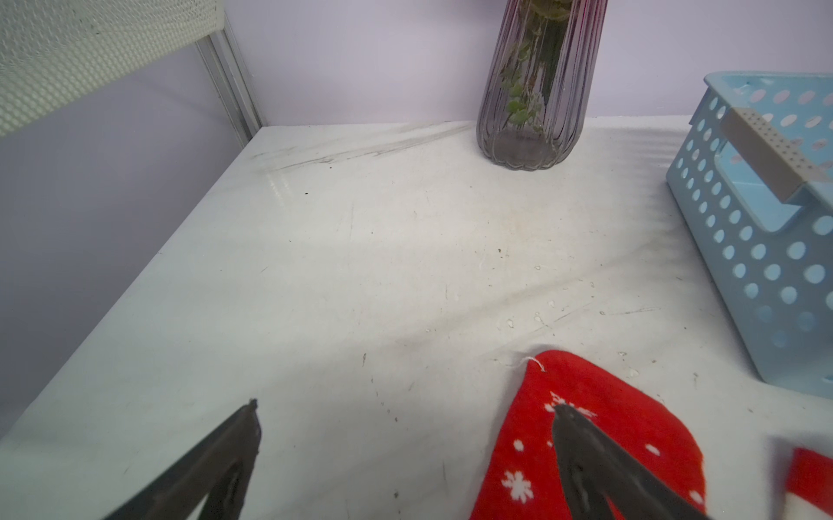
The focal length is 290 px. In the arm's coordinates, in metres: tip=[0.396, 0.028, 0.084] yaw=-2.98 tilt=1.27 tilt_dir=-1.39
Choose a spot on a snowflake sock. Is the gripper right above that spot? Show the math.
Snowflake sock: at (522, 492)
Where the gripper would land: (421, 473)
Gap right in the picture ≈ 0.046 m
Gap up in the picture ≈ -0.009 m
Picture right, in the arm's axes = (cos(yaw), sin(yaw)) = (cos(-2.98), sin(-2.98)) = (-0.987, -0.161)
Picture up, in the arm's axes = (-sin(yaw), cos(yaw)) = (0.161, -0.987)
Move = gap right × picture right + gap up × picture up = 0.046 × (-0.987, -0.161) + (-0.009) × (0.161, -0.987) = (-0.047, 0.001) m
Target = tip + move = (0.396, 0.028) + (-0.047, 0.001) = (0.349, 0.029) m
Distance to move = √((-0.047)² + 0.001²) = 0.047 m
Lined up (within 0.02 m)? 0.047 ≥ 0.02, so no
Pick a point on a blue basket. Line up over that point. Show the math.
Blue basket: at (753, 255)
Where the gripper would land: (421, 473)
Gap right in the picture ≈ 0.194 m
Gap up in the picture ≈ 0.085 m
Picture right, in the arm's axes = (cos(yaw), sin(yaw)) = (cos(-2.98), sin(-2.98)) = (-0.987, -0.161)
Picture up, in the arm's axes = (-sin(yaw), cos(yaw)) = (0.161, -0.987)
Move = gap right × picture right + gap up × picture up = 0.194 × (-0.987, -0.161) + 0.085 × (0.161, -0.987) = (-0.178, -0.115) m
Target = tip + move = (0.396, 0.028) + (-0.178, -0.115) = (0.218, -0.087) m
Distance to move = √((-0.178)² + (-0.115)²) = 0.212 m
Already lined up (within 0.02 m)? 0.212 ≥ 0.02, so no
